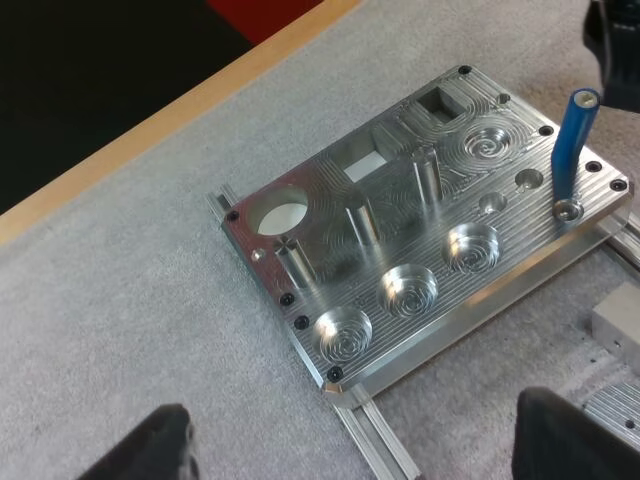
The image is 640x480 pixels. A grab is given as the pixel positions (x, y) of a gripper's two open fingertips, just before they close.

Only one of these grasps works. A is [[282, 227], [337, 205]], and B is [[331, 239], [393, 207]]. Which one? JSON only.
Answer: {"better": "B", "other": "misses"}

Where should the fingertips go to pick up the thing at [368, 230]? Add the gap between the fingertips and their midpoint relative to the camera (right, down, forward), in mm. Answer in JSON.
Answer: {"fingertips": [[340, 236], [390, 218]], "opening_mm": 37, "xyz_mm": [23, -16, 420]}

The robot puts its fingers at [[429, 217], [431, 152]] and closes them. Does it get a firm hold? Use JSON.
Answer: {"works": true}

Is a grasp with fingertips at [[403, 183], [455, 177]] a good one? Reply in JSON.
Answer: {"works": true}

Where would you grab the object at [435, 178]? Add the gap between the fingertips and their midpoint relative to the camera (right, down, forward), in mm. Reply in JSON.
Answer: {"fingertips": [[388, 185], [471, 183]], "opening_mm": 58, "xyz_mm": [68, -47, 426]}

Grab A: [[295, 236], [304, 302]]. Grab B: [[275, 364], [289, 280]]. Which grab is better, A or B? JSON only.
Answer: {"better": "A", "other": "finger_hits_object"}

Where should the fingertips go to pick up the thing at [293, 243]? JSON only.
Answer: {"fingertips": [[275, 283], [323, 255]]}

